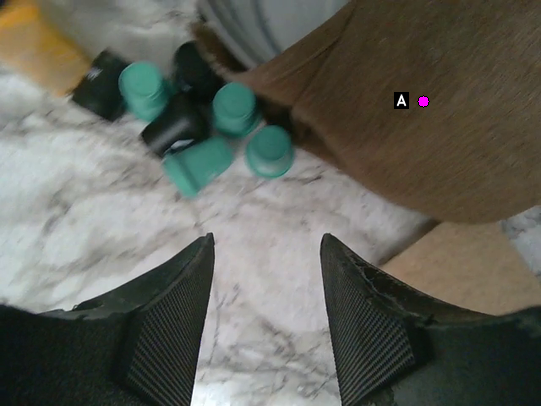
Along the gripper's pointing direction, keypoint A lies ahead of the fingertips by 55 mm.
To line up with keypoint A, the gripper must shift right.
